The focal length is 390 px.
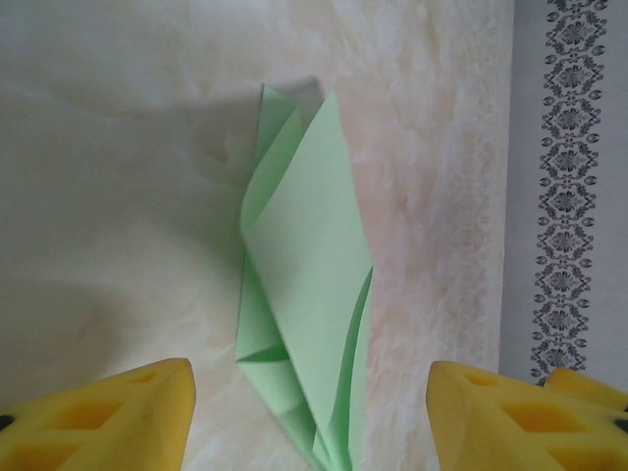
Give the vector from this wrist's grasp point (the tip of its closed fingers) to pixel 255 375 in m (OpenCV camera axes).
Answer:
(-0.020, 0.016, 0.047)

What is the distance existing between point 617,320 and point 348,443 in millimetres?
535

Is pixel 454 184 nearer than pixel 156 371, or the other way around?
pixel 156 371

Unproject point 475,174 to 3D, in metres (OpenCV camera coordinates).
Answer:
(0.172, -0.066, 0.394)

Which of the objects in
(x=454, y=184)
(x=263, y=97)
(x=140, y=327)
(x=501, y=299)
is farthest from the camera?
(x=501, y=299)

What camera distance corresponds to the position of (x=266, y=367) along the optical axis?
0.145 metres

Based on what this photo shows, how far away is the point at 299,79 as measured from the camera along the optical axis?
15.3cm

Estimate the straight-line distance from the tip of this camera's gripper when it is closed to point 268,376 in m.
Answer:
0.058

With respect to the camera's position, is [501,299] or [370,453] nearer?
[370,453]

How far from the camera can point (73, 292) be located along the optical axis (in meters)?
0.089

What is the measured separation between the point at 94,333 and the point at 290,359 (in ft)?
0.269

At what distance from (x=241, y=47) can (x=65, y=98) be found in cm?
6.2

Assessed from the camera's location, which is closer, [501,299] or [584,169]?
[584,169]

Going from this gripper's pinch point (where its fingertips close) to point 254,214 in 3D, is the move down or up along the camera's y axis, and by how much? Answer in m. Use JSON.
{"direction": "up", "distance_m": 0.043}

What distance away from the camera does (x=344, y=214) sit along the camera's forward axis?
183mm

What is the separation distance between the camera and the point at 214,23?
11.7 cm

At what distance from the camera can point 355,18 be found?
0.608ft

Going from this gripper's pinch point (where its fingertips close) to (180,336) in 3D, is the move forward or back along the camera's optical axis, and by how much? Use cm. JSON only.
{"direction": "forward", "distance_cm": 2.0}

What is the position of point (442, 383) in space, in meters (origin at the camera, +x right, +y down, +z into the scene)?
(0.030, 0.032, 0.085)

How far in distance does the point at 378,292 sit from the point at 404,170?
8.0 centimetres

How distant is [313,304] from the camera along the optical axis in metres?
0.167

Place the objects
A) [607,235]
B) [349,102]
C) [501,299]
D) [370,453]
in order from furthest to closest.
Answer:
[501,299] → [607,235] → [370,453] → [349,102]

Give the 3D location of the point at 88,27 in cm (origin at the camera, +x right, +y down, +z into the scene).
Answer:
(-5.1, -4.9, 8.9)

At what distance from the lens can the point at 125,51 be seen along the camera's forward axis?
0.314ft

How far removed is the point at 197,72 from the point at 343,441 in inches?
6.95

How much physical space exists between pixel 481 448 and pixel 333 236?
4.59 inches

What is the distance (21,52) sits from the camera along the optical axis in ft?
0.257
